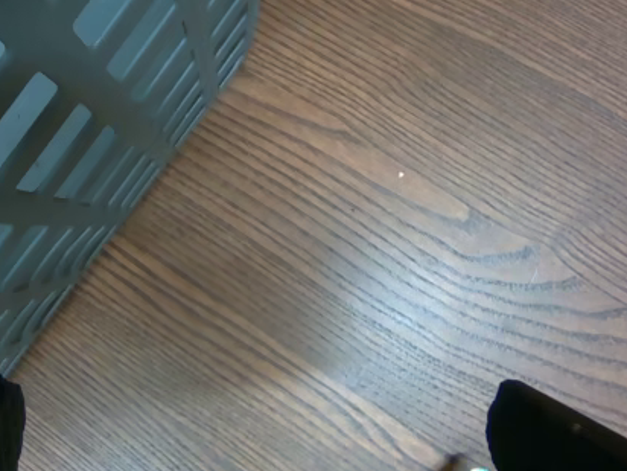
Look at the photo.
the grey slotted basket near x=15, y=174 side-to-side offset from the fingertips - Left by 62 millimetres.
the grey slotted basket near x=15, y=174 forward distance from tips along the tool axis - 54 millimetres.
